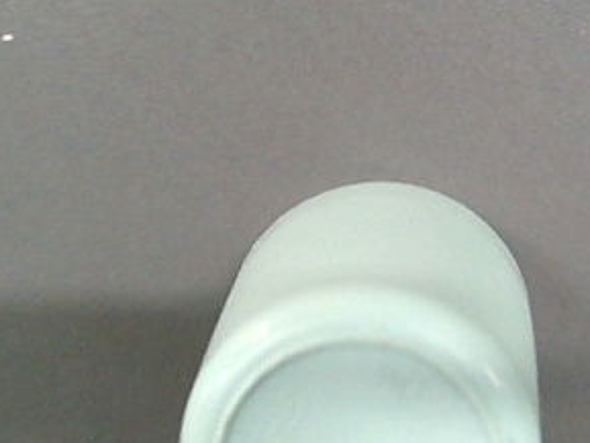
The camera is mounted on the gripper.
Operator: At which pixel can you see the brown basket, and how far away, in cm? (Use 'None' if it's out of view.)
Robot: None
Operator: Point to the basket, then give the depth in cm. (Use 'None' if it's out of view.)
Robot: None
